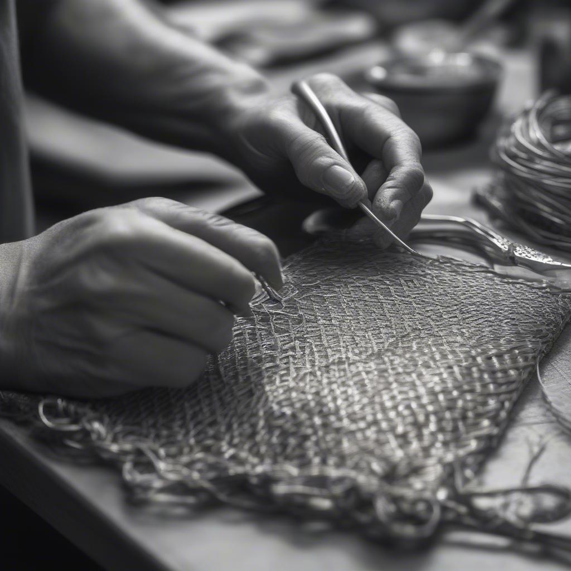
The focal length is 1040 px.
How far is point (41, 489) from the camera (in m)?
0.460
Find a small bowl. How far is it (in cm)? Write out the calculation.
Position in the image: (439, 92)
Opposite edges: (366, 80), (493, 99)
Apparent size = sqrt((493 - 366)^2 + (99 - 80)^2) = 128 px
Actual size ≈ 9.7 cm
Depth = focal length * actual size / apparent size = 1040 * 9.7 / 128 = 78.8 cm
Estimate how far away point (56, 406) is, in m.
0.468
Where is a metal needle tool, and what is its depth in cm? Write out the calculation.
Position in the image: (337, 146)
Opposite edges: (298, 81), (416, 254)
Apparent size = sqrt((416 - 298)^2 + (254 - 81)^2) = 209 px
Actual size ≈ 12.3 cm
Depth = focal length * actual size / apparent size = 1040 * 12.3 / 209 = 61.2 cm
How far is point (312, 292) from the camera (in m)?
0.536
